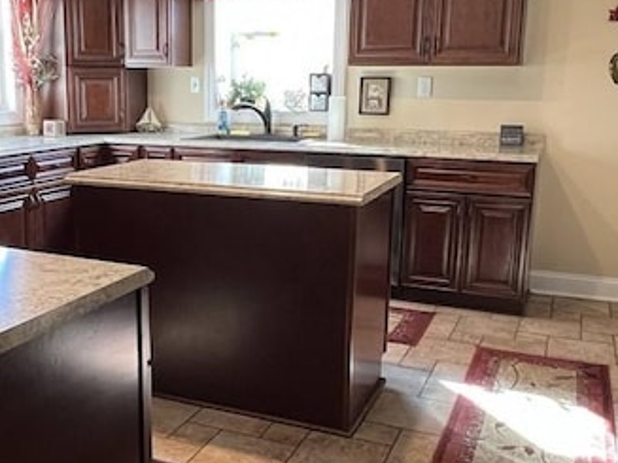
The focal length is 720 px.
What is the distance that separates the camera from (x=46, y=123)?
470 centimetres

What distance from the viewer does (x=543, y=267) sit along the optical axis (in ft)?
15.0

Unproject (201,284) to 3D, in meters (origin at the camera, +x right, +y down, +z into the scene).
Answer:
(-0.41, 0.20, 2.70)

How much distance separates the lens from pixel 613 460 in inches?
102

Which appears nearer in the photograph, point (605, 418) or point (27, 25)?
point (605, 418)

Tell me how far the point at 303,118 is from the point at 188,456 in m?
2.91

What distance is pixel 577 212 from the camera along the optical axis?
445 cm

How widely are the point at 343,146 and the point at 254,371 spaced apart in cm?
192

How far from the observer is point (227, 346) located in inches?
107

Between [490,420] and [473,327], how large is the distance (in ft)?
3.55

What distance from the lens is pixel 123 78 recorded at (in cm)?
495

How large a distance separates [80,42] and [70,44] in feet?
0.21

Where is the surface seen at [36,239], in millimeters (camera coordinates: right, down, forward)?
(-1646, 46, 4199)

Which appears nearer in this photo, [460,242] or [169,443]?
[169,443]

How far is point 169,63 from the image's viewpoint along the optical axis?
15.6 feet

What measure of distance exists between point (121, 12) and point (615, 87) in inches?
121

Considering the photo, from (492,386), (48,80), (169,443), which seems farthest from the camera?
(48,80)

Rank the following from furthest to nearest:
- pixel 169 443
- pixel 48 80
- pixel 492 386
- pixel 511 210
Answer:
pixel 48 80 > pixel 511 210 > pixel 492 386 > pixel 169 443

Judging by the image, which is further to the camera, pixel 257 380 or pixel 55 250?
pixel 55 250

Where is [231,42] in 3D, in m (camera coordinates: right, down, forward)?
(-0.55, -1.32, 4.98)

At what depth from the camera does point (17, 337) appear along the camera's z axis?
1107mm

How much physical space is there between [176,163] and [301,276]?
0.92 m

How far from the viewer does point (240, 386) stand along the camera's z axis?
108 inches
